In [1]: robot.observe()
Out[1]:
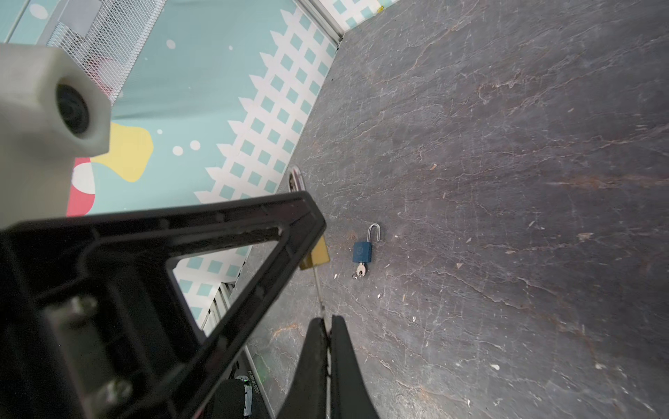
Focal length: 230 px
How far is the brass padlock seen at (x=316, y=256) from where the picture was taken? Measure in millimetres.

86

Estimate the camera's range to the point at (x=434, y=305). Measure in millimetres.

229

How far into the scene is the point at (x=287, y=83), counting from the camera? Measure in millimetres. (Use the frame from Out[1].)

640

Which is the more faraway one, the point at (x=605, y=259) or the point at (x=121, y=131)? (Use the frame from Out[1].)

point at (x=121, y=131)

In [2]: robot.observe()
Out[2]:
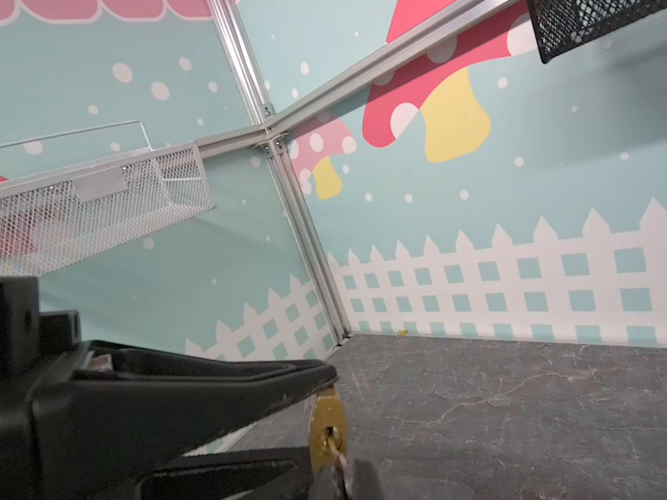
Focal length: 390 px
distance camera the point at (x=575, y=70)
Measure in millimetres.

450

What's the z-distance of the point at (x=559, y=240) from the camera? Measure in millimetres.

518

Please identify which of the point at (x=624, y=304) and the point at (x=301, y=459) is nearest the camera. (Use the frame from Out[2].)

point at (x=301, y=459)

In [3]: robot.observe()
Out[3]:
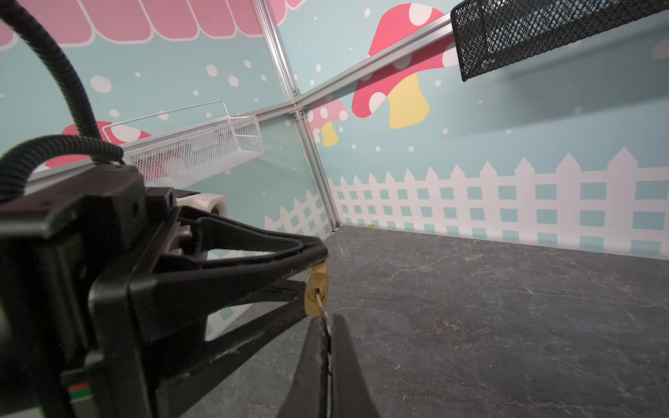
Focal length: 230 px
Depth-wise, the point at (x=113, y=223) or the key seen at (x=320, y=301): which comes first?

point at (x=113, y=223)

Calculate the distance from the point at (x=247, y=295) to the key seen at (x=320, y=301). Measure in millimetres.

38

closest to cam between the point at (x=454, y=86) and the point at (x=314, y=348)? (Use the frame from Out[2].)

point at (x=454, y=86)

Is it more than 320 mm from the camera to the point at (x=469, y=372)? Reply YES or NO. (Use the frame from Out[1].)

NO

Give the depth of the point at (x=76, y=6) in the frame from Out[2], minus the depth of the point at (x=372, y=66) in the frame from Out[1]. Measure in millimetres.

136

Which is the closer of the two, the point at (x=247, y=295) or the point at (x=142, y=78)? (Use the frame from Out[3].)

point at (x=247, y=295)

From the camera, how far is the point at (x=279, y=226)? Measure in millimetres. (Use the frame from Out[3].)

753

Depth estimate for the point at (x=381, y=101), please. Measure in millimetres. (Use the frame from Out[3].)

598

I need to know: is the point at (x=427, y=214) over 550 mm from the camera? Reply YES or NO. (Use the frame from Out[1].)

NO

